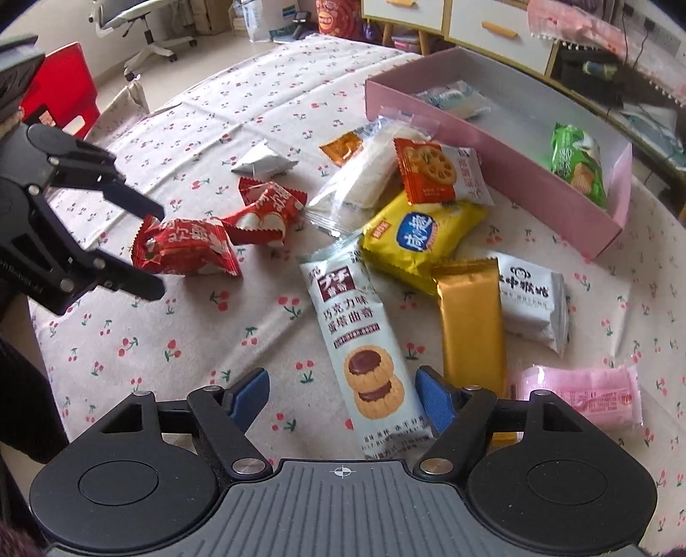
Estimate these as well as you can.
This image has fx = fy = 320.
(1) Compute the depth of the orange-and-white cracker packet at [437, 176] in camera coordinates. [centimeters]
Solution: 19.6 centimeters.
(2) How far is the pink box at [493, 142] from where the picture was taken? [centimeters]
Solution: Estimated at 20.5 centimeters.
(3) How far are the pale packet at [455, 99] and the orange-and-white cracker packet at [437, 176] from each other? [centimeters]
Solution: Roughly 14.5 centimeters in a straight line.
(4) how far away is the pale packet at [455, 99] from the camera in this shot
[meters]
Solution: Around 0.264 meters.
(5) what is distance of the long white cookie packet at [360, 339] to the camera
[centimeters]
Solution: 14.9 centimeters, roughly.
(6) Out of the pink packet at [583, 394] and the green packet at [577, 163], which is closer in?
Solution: The pink packet is nearer the lens.
